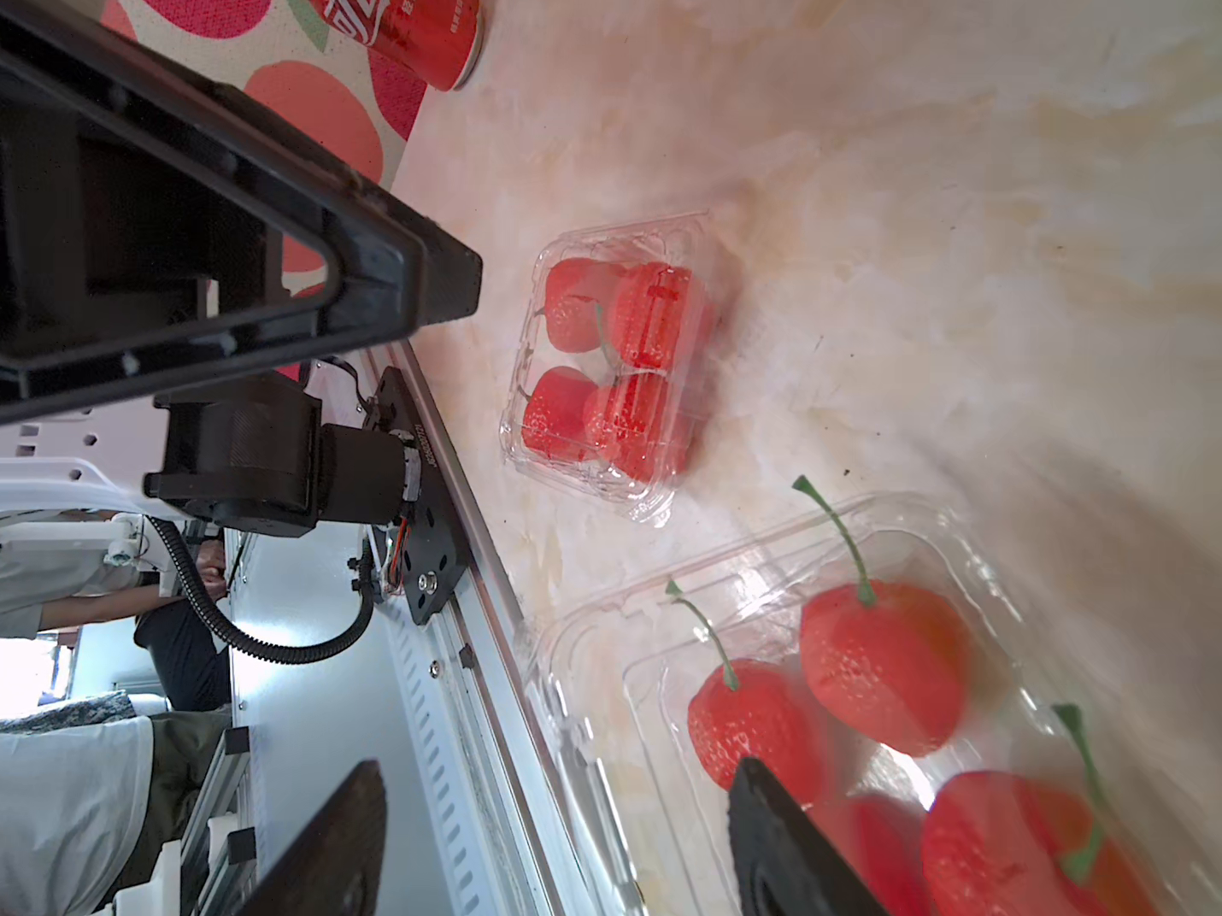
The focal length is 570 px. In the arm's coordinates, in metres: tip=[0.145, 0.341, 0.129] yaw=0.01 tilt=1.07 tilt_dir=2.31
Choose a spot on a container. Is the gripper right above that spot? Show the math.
Container: at (658, 789)
Where the gripper would land: (847, 735)
Gap right in the image: about -0.076 m
Gap up in the image: about -0.028 m
Image right, in the arm's axes = (cos(yaw), sin(yaw)) = (cos(0.01), sin(0.01)) = (1.000, 0.010)
Image up, in the arm's axes = (-sin(yaw), cos(yaw)) = (-0.010, 1.000)
Move = gap right * image right + gap up * image up = -0.076 * (1.000, 0.010) + (-0.028) * (-0.010, 1.000) = (-0.076, -0.029) m
Goal = tip + move = (0.145, 0.341) + (-0.076, -0.029) = (0.069, 0.312) m
Length of the move = sqrt((-0.076)^2 + (-0.029)^2) = 0.081 m
Lined up (within 0.02 m)? 0.081 >= 0.02, so no
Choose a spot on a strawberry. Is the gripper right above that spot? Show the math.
Strawberry: at (555, 412)
Where the gripper would land: (847, 735)
Gap right in the image: about -0.098 m
Gap up in the image: about 0.112 m
Image right, in the arm's axes = (cos(yaw), sin(yaw)) = (cos(0.01), sin(0.01)) = (1.000, 0.010)
Image up, in the arm's axes = (-sin(yaw), cos(yaw)) = (-0.010, 1.000)
Move = gap right * image right + gap up * image up = -0.098 * (1.000, 0.010) + 0.112 * (-0.010, 1.000) = (-0.099, 0.111) m
Goal = tip + move = (0.145, 0.341) + (-0.099, 0.111) = (0.046, 0.452) m
Length of the move = sqrt((-0.099)^2 + 0.111^2) = 0.149 m
Lined up (within 0.02 m)? 0.149 >= 0.02, so no
